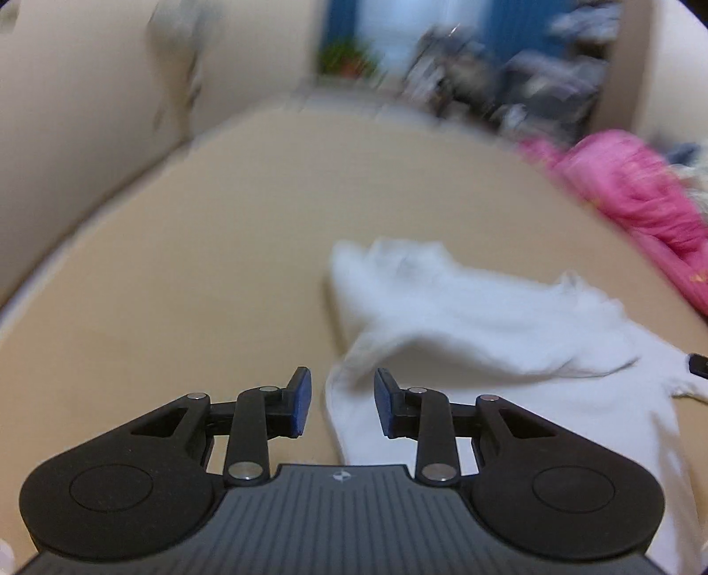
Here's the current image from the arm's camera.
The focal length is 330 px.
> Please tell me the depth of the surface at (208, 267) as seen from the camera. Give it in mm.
approximately 374 millimeters
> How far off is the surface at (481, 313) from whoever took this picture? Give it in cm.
approximately 37.1 centimeters
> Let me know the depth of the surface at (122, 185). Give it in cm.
approximately 138.2 centimeters
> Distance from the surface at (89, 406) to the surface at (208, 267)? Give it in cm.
approximately 21.6 centimeters
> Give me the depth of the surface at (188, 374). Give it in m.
approximately 0.262 meters
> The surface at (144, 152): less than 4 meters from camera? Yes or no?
yes
